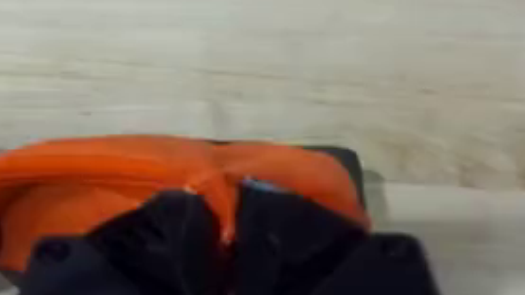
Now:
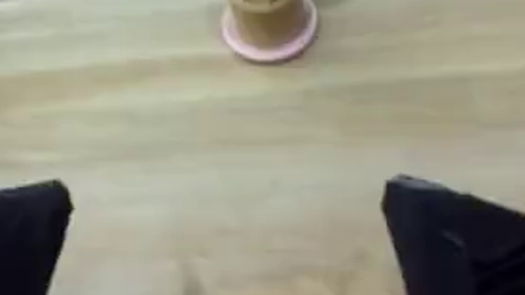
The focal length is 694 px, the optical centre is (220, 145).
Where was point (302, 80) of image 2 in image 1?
out of view
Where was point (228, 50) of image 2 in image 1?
out of view
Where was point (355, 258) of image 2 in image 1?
[423, 120]
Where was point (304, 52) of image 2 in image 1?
out of view
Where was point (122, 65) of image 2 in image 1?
out of view
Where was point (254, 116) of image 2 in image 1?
out of view
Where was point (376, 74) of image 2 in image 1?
out of view
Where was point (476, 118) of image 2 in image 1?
out of view
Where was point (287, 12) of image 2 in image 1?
out of view
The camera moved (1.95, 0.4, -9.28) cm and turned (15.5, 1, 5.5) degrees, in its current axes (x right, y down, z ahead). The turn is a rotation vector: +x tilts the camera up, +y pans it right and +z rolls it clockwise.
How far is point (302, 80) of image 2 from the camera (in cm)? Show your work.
Match in image 1: out of view, so can't triangulate
Depth by eye ≈ 56.5 cm
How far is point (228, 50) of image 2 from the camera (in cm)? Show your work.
Match in image 1: out of view, so can't triangulate
Depth by eye ≈ 59.0 cm
